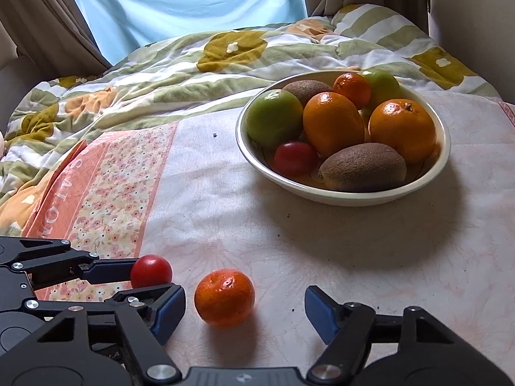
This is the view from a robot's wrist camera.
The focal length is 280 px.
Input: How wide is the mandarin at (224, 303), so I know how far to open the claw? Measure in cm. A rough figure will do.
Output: about 4 centimeters
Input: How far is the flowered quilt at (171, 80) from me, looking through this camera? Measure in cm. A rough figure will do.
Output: about 85 centimeters
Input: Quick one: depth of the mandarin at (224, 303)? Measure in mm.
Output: about 165 millimeters
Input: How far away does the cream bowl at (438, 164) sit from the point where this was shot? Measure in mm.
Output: about 176 millimeters
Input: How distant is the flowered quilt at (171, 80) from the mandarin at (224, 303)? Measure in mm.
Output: about 902 millimeters
